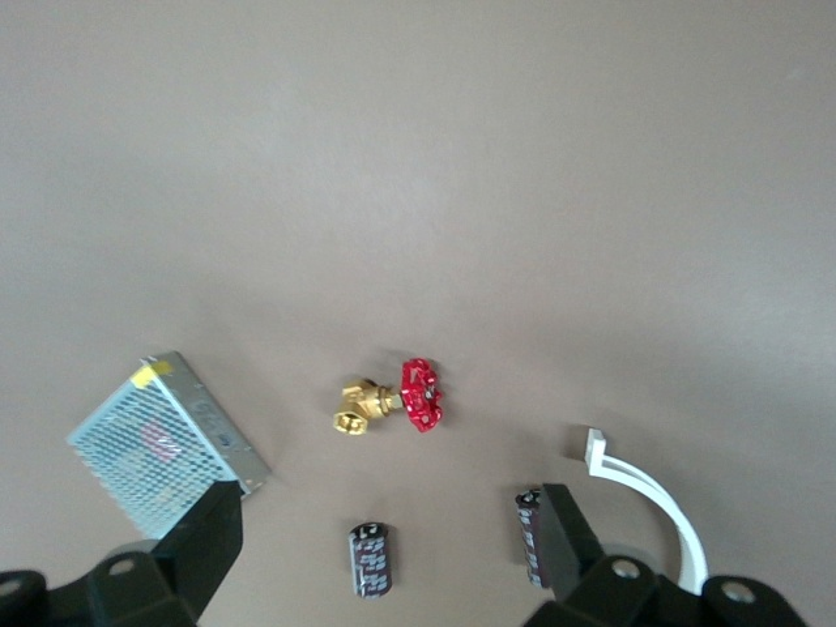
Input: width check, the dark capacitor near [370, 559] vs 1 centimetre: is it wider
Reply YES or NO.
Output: YES
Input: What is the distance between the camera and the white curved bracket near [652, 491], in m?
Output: Roughly 0.338 metres from the viewpoint.
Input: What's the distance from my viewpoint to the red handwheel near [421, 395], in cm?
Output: The camera is 33.9 centimetres from the red handwheel near [421, 395].
